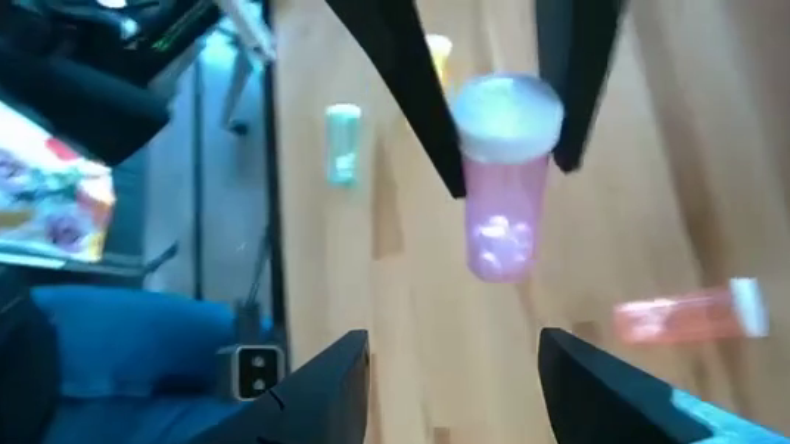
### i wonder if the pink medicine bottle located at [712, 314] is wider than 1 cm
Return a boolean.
True

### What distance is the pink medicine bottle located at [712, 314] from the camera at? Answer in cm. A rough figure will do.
24 cm

